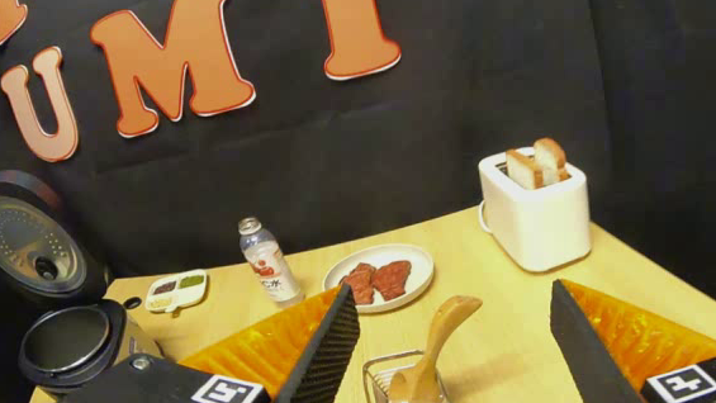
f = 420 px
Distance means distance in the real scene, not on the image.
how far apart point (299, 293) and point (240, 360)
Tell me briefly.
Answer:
Roughly 62.9 cm.
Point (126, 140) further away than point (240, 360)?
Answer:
Yes
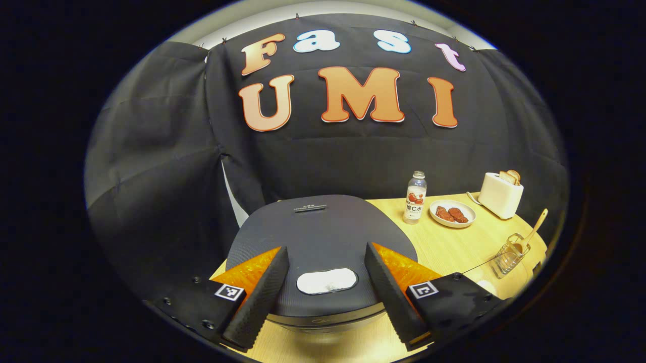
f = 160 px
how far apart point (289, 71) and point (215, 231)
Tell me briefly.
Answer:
Roughly 103.4 cm.
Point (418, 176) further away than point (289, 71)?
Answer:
No
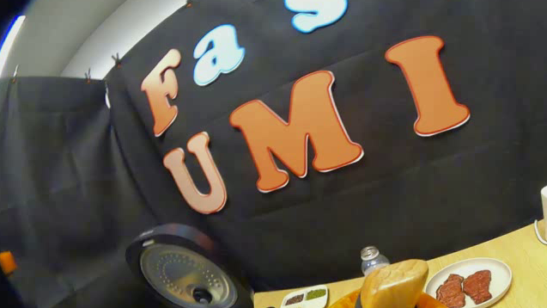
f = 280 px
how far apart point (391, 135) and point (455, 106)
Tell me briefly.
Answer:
Roughly 19.8 cm.
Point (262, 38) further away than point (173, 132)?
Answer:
No
